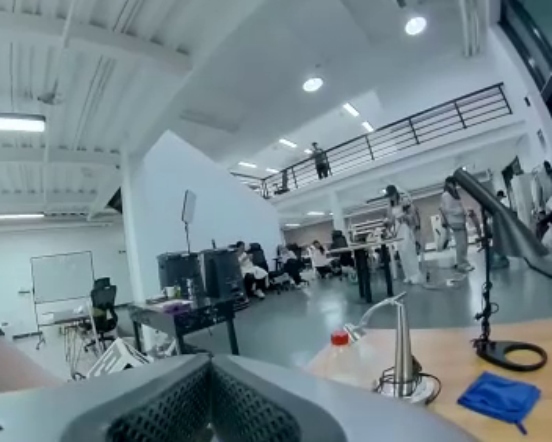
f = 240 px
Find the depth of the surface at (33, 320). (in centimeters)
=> about 263.0 centimeters
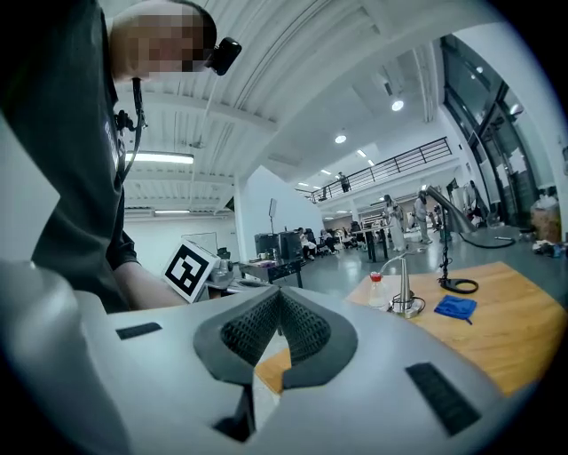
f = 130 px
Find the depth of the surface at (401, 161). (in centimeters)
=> about 407.1 centimeters
